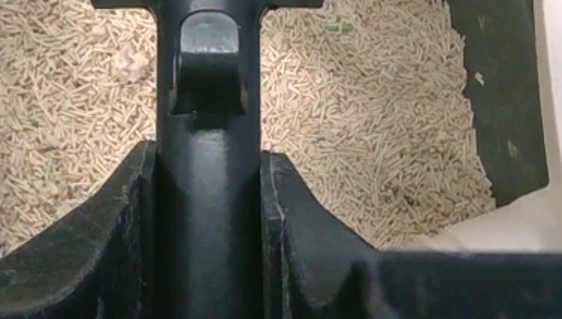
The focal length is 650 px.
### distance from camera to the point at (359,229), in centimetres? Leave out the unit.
30.6

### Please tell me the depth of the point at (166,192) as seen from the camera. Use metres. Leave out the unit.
0.127

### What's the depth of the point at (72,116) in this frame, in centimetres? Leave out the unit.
28.7

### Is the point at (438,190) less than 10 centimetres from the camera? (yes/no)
no

